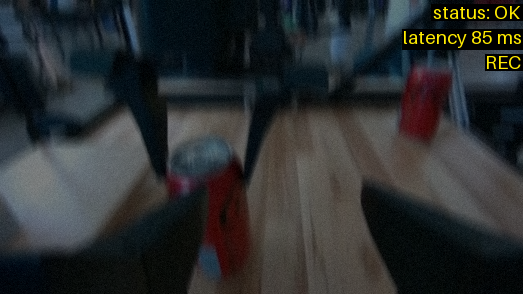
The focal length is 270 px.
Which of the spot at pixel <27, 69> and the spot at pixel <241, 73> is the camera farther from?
the spot at pixel <27, 69>

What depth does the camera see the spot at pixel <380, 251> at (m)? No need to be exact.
roughly 0.09 m

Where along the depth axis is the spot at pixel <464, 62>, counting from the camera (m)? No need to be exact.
roughly 3.38 m

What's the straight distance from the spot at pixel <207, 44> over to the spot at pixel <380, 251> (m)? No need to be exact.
roughly 0.13 m

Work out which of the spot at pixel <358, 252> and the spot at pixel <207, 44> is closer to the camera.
the spot at pixel <207, 44>

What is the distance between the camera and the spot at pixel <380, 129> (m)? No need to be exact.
roughly 0.51 m

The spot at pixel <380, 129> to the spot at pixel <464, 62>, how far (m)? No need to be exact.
roughly 3.88 m

